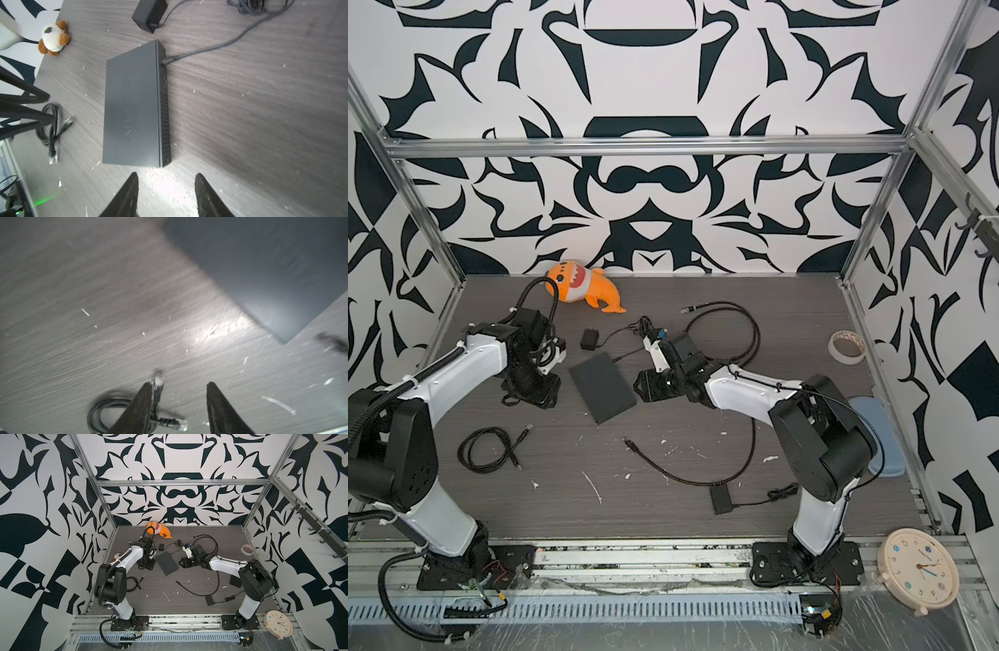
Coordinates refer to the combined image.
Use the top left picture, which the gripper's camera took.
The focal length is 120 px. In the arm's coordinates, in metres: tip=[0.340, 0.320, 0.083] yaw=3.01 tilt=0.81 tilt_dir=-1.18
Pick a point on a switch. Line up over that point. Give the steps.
Switch: at (131, 105)
Spot straight below the gripper: (190, 163)
Error right in the picture ≈ -0.074 m
Error up in the picture ≈ 0.072 m
Picture right, in the arm's axes = (cos(yaw), sin(yaw)) = (cos(3.01), sin(3.01)) = (-0.991, 0.131)
Picture up, in the arm's axes = (-sin(yaw), cos(yaw)) = (-0.131, -0.991)
Move = error right · picture right + error up · picture up = -0.074 · (-0.991, 0.131) + 0.072 · (-0.131, -0.991) = (0.064, -0.081) m
Target = tip + move = (0.340, 0.320) + (0.064, -0.081) = (0.404, 0.239) m
Distance to move = √(0.064² + (-0.081)²) = 0.103 m
Lined up before the move (within 0.02 m)? 0.103 ≥ 0.02, so no
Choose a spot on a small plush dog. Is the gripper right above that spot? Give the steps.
Small plush dog: at (53, 38)
Spot straight below the gripper: (190, 163)
Error right in the picture ≈ -0.342 m
Error up in the picture ≈ 0.272 m
Picture right, in the arm's axes = (cos(yaw), sin(yaw)) = (cos(3.01), sin(3.01)) = (-0.991, 0.131)
Picture up, in the arm's axes = (-sin(yaw), cos(yaw)) = (-0.131, -0.991)
Move = error right · picture right + error up · picture up = -0.342 · (-0.991, 0.131) + 0.272 · (-0.131, -0.991) = (0.303, -0.314) m
Target = tip + move = (0.340, 0.320) + (0.303, -0.314) = (0.643, 0.006) m
Distance to move = √(0.303² + (-0.314)²) = 0.436 m
Lined up (within 0.02 m)? 0.436 ≥ 0.02, so no
